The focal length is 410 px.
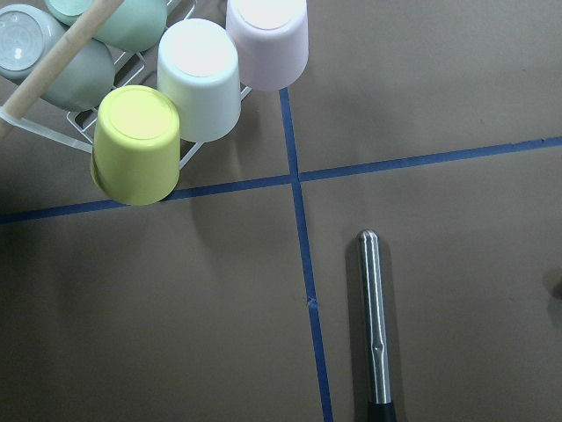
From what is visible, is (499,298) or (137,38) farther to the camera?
(499,298)

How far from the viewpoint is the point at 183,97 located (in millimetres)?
303

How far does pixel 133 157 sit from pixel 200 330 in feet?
0.712

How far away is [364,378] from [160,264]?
0.811ft

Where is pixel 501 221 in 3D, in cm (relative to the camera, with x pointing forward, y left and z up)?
(42.9, -23.2, -1.1)

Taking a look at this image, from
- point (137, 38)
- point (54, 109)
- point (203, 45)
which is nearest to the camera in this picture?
point (203, 45)

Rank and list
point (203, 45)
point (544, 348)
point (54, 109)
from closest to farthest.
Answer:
1. point (203, 45)
2. point (544, 348)
3. point (54, 109)

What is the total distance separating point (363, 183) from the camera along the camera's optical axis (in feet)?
1.433

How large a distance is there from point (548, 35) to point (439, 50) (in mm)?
118

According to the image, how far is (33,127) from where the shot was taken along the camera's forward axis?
1.004 feet

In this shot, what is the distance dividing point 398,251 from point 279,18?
0.852ft

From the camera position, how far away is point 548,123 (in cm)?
43.3

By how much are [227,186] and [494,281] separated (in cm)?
29.9

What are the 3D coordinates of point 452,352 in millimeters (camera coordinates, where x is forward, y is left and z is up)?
(424, -178, -147)

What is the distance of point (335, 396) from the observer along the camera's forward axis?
426mm

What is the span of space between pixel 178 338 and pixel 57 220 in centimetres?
18.4

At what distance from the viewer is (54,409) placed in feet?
1.432

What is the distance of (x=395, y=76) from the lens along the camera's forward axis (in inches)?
17.38

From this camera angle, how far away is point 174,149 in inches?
12.49

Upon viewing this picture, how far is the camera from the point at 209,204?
44.2cm

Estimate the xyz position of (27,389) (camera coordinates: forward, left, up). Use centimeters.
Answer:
(43.9, 27.4, -19.3)

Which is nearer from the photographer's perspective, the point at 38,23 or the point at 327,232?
the point at 38,23

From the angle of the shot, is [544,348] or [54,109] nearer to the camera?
[544,348]
